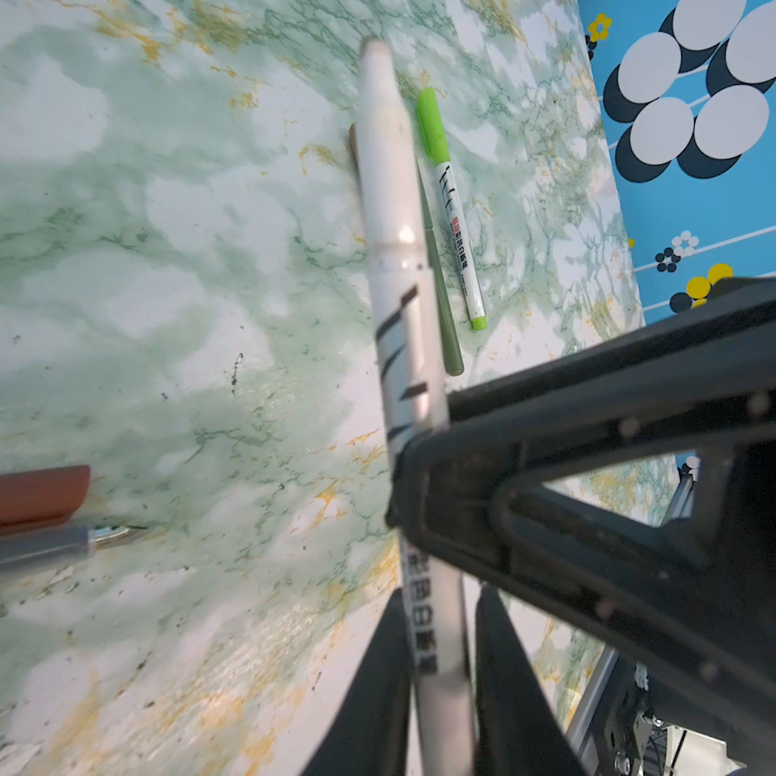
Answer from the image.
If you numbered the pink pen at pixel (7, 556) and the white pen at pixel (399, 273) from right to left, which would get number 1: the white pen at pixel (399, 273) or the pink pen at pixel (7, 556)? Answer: the white pen
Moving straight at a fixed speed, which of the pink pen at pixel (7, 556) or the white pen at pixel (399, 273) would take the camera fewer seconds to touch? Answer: the white pen
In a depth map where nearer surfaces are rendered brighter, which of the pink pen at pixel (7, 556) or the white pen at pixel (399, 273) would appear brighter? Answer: the white pen
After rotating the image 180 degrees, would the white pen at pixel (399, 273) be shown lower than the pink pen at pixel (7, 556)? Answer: yes
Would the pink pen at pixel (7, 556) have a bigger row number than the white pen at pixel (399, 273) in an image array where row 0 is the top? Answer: yes
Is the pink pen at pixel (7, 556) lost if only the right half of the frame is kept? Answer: yes
